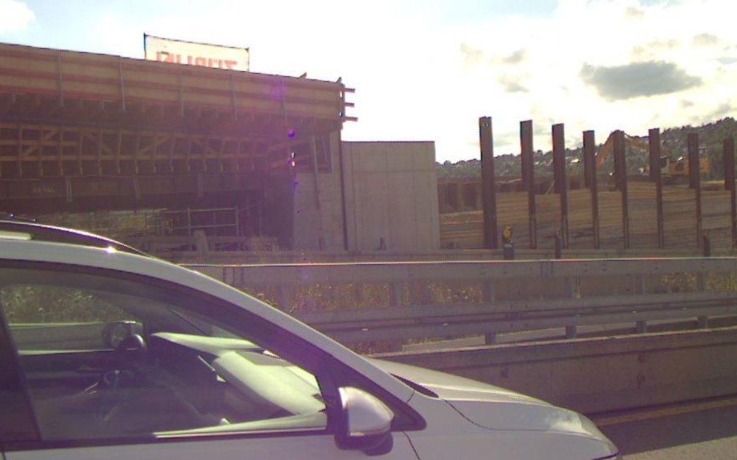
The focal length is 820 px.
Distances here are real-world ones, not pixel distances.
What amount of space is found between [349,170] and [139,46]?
8802mm

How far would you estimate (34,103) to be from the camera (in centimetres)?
2313

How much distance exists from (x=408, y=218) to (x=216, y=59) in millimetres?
9729

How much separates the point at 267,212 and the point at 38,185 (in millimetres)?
8466

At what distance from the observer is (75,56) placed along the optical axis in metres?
21.9

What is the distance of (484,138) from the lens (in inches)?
1262

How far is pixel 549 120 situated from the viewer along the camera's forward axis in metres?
34.6

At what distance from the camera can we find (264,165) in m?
32.0

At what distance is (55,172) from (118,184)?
2069 millimetres

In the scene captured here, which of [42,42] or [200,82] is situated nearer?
[42,42]

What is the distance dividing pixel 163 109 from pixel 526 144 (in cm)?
1535

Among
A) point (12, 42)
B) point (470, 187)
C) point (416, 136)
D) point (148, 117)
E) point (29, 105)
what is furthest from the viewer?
point (470, 187)

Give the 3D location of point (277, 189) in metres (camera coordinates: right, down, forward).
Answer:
(-3.20, -1.37, 28.22)

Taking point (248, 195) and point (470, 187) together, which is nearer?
point (248, 195)

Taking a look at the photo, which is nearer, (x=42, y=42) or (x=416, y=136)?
(x=42, y=42)

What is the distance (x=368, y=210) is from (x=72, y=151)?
10.6 metres

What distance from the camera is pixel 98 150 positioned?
81.2ft

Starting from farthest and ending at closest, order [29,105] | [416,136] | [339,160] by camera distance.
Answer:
[416,136]
[339,160]
[29,105]

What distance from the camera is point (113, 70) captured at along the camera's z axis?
2259cm

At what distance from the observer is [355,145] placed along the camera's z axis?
95.7 ft

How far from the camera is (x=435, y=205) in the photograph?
103 ft

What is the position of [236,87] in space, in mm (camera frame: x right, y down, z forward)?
(-4122, -4254, 24966)

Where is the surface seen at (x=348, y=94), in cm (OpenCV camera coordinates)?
(-75, -439, 2754)
